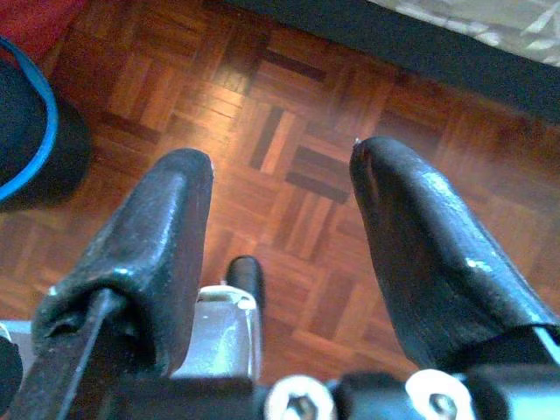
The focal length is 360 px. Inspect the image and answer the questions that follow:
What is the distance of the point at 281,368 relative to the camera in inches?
26.53

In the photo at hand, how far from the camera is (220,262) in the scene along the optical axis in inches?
26.59

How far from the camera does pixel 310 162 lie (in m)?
0.65

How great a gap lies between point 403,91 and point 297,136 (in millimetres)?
213

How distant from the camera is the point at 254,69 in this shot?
651 millimetres

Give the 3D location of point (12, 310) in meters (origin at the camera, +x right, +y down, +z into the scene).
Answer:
(-0.540, 0.213, 0.707)

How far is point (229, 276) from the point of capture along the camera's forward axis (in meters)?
0.63

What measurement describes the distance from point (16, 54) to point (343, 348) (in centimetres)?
72.9

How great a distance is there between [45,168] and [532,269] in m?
0.85

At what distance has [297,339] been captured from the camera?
0.67 m

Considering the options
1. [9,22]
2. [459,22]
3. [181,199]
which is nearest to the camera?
[181,199]

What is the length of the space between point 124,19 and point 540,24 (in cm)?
66.9

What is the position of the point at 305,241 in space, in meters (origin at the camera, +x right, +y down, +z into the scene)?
(0.052, 0.068, 0.659)

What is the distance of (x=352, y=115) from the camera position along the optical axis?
644 mm

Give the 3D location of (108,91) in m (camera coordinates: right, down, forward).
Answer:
(-0.329, -0.221, 0.671)

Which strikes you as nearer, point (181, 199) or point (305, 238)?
point (181, 199)

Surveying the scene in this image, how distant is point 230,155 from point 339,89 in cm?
23.6

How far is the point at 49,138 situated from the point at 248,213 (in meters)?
0.34

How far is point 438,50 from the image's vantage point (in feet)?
1.82

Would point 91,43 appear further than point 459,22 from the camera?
Yes

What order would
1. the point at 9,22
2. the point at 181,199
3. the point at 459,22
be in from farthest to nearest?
the point at 9,22, the point at 459,22, the point at 181,199

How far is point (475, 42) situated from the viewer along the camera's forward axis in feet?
1.62

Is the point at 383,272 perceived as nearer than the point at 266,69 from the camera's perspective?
Yes
